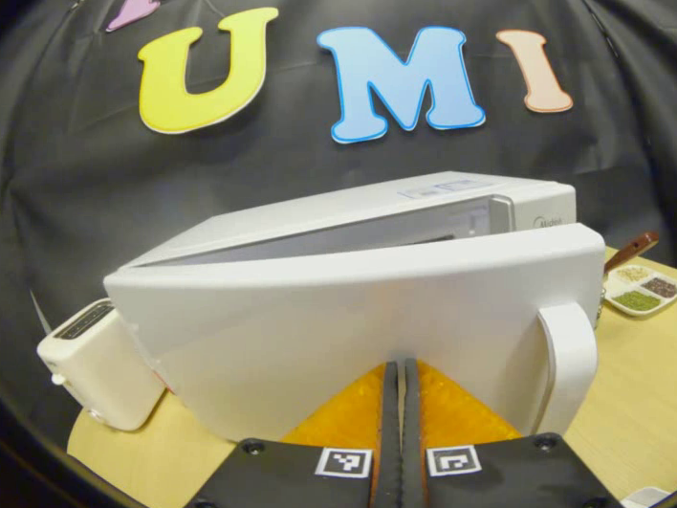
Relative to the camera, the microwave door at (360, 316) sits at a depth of 14.1 centimetres.
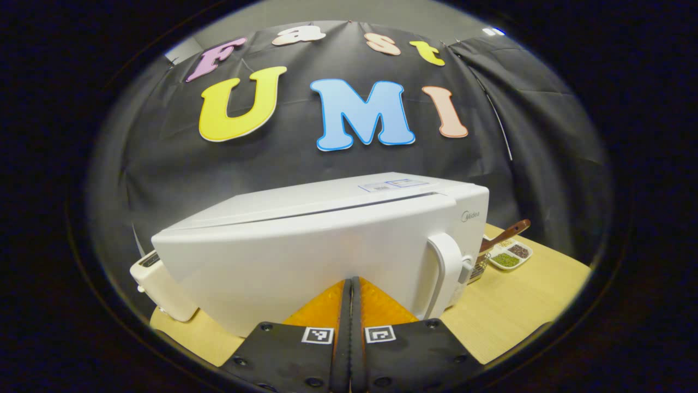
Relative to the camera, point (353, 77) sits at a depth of 50.0 centimetres.
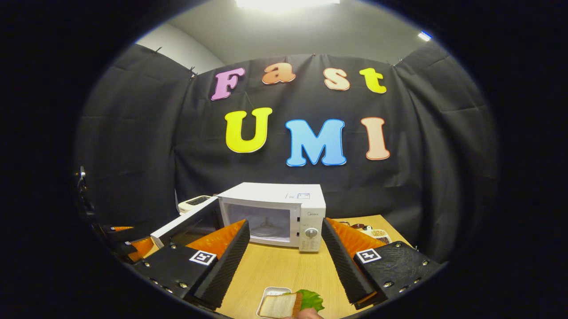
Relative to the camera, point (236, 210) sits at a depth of 52.1 centimetres.
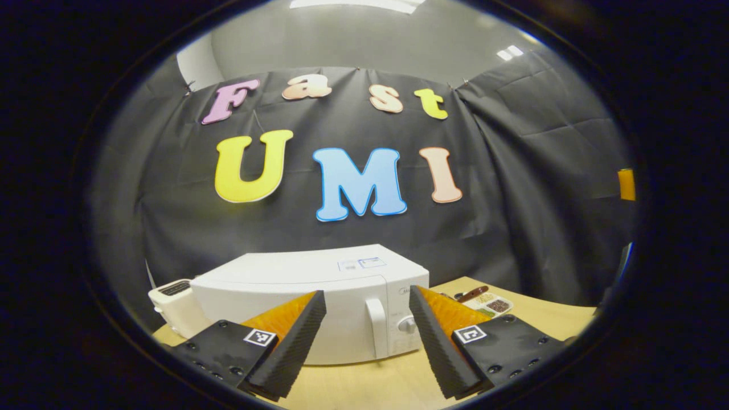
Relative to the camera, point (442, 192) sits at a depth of 77.2 centimetres.
